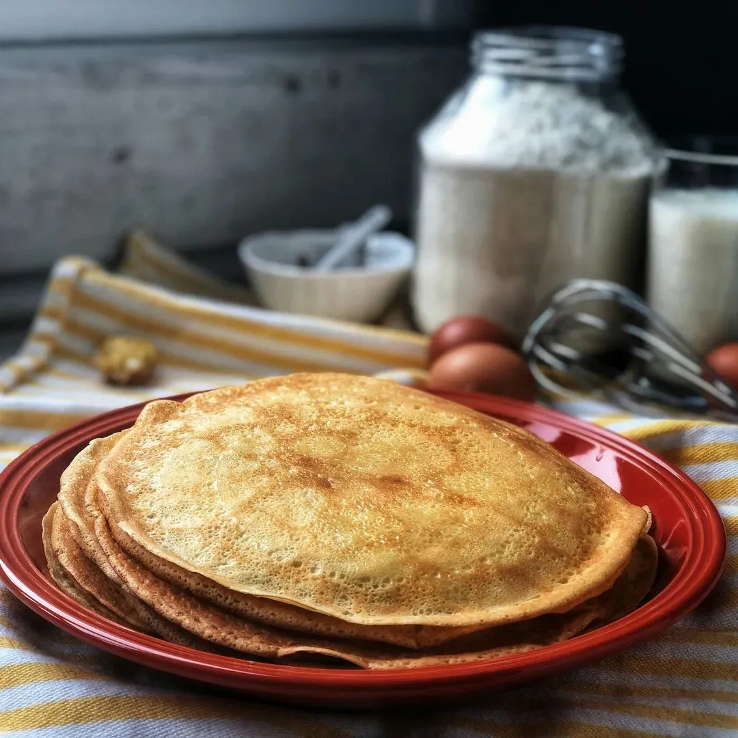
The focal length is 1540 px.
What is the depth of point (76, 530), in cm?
60.7
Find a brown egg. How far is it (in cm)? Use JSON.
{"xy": [483, 372], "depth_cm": 81.8}
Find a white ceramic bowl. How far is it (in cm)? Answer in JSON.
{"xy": [329, 285], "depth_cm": 95.1}
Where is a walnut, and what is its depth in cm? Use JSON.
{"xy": [126, 360], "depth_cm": 86.7}
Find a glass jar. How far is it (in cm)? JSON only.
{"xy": [529, 178], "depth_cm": 87.3}
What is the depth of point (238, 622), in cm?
58.0
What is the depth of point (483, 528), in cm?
60.2
